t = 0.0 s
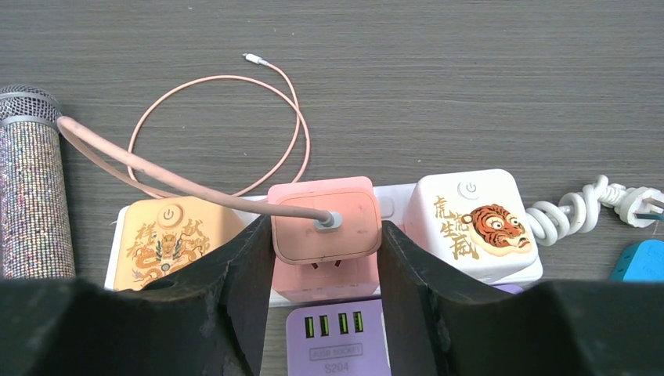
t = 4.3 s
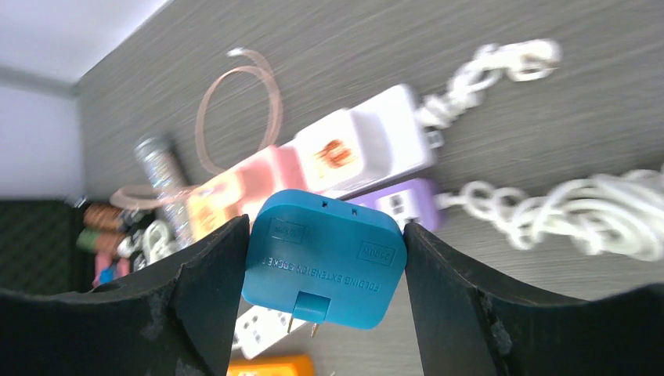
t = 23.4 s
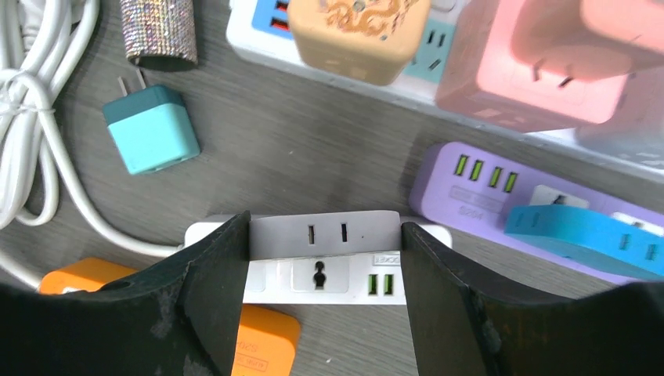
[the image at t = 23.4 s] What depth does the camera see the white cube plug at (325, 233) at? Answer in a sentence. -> It's 131 millimetres away.
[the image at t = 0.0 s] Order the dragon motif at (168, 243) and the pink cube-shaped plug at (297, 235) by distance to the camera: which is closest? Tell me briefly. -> the pink cube-shaped plug
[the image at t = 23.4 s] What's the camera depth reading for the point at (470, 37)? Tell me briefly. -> Depth: 157 millimetres.
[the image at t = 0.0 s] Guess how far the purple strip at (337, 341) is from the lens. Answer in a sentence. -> It's roughly 210 millimetres from the lens.
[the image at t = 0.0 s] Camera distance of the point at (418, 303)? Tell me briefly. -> 72 millimetres.
